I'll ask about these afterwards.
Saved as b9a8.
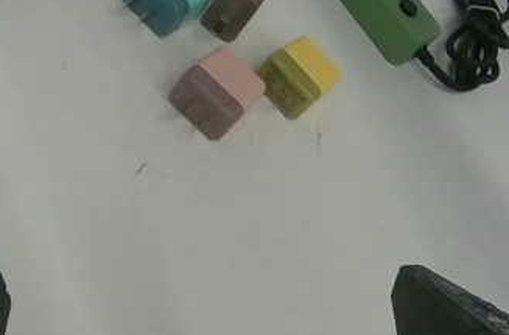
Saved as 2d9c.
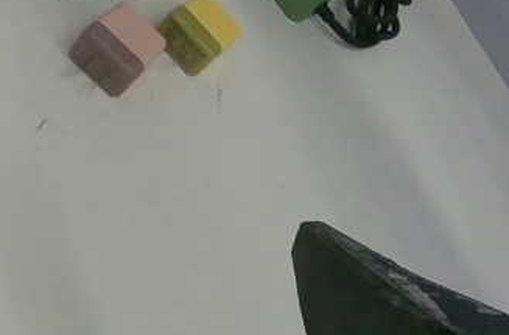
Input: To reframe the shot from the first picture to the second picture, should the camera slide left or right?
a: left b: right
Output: b
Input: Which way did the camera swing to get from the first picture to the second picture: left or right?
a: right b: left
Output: a
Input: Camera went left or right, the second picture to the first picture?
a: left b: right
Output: a
